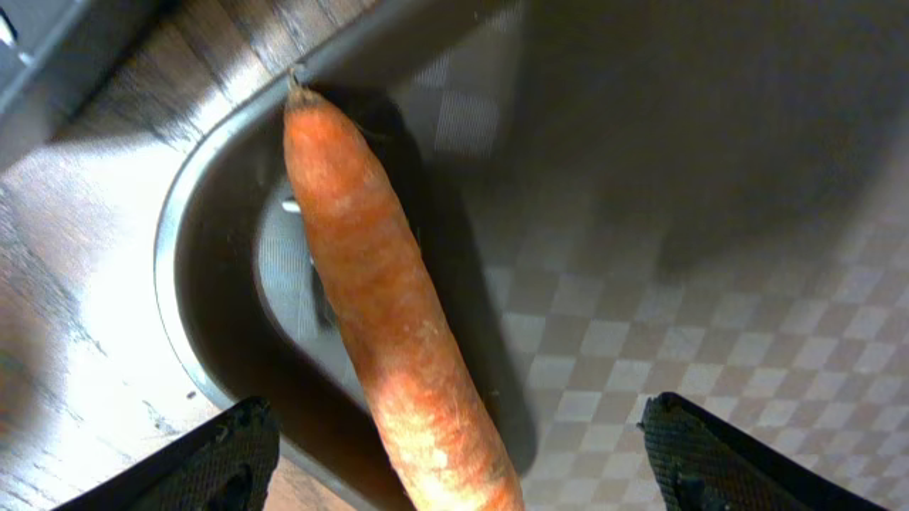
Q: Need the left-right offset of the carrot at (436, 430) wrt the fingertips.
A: Left by 3mm.
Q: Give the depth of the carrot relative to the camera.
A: 93mm.
